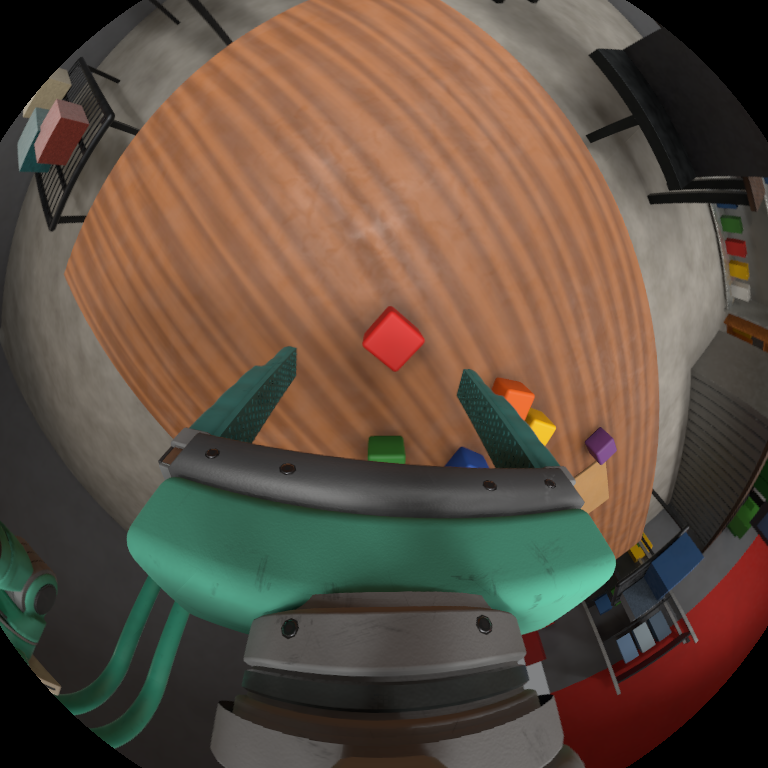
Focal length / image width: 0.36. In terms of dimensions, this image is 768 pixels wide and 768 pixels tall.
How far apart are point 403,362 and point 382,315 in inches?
2.70

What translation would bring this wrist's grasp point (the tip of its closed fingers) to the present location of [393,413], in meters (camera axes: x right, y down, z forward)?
(0.019, 0.058, 0.239)

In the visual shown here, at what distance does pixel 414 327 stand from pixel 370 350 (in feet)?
0.221

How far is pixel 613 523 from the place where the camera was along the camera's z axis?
2.227 ft

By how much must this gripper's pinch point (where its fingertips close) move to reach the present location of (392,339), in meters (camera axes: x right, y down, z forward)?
(0.014, -0.046, 0.127)

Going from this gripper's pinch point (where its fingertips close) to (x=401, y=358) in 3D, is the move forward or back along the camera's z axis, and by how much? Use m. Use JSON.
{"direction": "forward", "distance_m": 0.137}

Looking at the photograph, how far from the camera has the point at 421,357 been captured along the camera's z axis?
408 millimetres

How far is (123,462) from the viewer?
60.23 inches

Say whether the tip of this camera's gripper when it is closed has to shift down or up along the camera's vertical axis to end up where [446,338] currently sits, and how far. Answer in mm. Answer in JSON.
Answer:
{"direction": "up", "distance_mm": 59}

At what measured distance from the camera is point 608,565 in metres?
0.044

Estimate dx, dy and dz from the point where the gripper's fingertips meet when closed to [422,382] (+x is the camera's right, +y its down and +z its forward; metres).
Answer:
(0.064, 0.007, 0.217)

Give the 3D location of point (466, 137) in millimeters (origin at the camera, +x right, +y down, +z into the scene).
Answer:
(119, -356, 269)

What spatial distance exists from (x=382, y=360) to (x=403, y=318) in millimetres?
60

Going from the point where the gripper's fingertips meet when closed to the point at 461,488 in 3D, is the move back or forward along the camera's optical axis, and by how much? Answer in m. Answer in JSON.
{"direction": "back", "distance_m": 0.136}

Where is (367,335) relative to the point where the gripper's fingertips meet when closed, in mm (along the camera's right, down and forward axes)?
(-18, -52, 136)

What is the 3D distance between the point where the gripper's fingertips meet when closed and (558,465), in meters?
0.142

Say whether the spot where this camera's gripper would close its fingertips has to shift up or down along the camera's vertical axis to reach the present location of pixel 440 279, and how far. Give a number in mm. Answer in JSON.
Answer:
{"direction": "up", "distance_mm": 138}

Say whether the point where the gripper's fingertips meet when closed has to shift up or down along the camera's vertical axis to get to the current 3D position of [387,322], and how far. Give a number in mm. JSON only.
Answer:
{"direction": "up", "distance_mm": 65}

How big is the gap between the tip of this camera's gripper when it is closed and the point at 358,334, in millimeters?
197

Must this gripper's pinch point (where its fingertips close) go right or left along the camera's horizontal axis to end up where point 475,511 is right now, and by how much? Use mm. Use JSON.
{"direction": "right", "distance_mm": 27}
